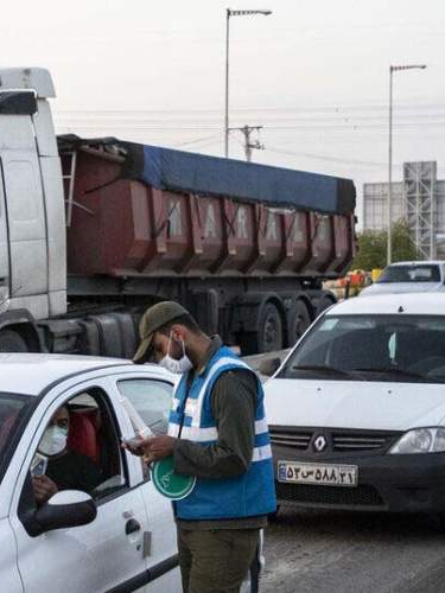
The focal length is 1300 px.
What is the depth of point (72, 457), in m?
5.20
